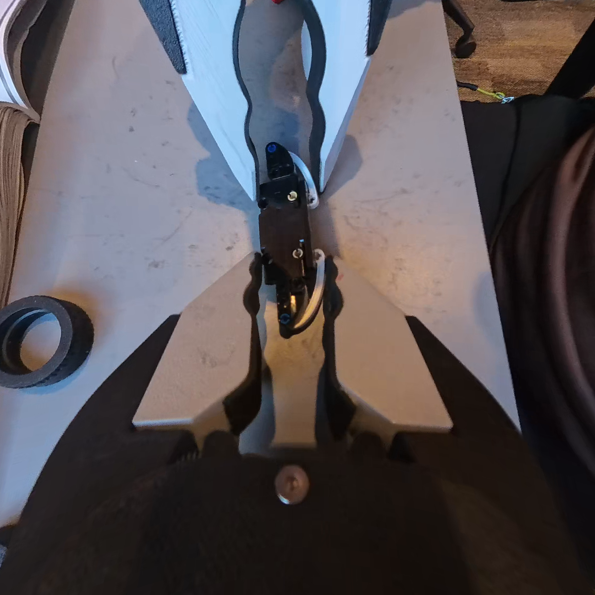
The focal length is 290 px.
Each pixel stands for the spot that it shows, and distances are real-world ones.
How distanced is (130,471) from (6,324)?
134 mm

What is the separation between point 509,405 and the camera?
143mm

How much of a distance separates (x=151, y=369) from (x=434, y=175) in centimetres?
18.0

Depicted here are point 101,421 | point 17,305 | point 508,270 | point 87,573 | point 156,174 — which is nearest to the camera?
point 87,573

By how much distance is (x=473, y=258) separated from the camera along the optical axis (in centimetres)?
16.0

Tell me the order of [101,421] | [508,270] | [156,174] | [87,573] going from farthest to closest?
[508,270]
[156,174]
[101,421]
[87,573]

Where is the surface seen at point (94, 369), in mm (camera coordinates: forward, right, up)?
(144, -101, -35)

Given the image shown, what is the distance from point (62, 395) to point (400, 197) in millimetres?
207

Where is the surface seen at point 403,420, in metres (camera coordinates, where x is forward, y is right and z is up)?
(0.065, 0.024, -0.027)

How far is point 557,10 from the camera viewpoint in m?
1.103

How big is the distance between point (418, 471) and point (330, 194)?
0.481 ft

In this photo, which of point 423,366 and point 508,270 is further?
point 508,270

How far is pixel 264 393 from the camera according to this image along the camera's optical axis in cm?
14.3

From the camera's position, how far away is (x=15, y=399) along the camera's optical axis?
0.140 meters

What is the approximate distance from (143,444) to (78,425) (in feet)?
0.054

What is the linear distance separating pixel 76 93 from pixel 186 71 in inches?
5.24

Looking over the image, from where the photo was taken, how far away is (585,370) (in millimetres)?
187

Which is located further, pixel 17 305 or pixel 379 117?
pixel 379 117

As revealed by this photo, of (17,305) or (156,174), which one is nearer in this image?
(17,305)

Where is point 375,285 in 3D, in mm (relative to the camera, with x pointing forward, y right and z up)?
(156, 43, 7)

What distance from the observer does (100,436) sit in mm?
62

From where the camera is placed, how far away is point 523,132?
263 millimetres

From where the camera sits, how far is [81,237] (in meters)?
0.158
